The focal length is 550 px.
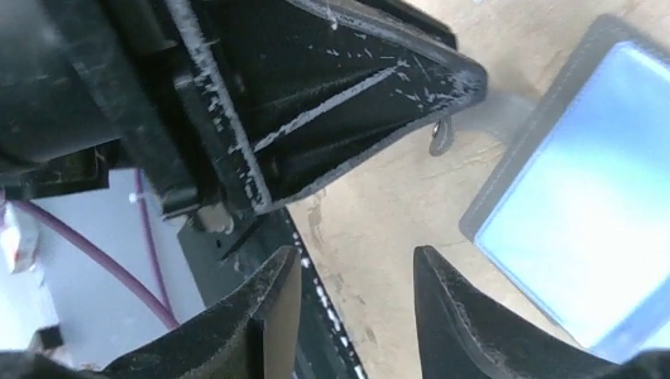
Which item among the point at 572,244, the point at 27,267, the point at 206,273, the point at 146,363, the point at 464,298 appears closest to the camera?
the point at 146,363

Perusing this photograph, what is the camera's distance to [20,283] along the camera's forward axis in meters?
0.824

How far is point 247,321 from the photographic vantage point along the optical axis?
0.091 m

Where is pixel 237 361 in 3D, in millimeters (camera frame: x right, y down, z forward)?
(-13, 23, 75)

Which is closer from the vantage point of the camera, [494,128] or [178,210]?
[178,210]

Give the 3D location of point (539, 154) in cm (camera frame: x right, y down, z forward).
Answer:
(7.6, -1.3, 19.9)

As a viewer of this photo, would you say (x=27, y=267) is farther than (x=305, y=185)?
Yes

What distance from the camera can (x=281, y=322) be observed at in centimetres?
11.1

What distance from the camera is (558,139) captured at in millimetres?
194

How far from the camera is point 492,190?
0.227 metres

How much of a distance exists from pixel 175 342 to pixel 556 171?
0.158m

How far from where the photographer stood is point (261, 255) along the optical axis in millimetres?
363

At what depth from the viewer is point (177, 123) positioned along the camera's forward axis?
0.456ft

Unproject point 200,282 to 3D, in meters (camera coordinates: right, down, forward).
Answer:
(-0.102, 0.071, 0.422)

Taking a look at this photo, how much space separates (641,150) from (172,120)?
0.483 ft

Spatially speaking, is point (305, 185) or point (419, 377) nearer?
point (305, 185)

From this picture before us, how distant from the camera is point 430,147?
252 mm

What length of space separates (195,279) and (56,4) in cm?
33.9

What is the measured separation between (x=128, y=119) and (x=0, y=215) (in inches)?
31.88

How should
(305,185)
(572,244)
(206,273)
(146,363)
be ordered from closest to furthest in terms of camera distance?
(146,363), (305,185), (572,244), (206,273)

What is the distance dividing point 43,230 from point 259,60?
71.6 centimetres

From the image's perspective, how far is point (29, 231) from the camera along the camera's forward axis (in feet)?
2.534

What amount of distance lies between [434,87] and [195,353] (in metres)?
0.112
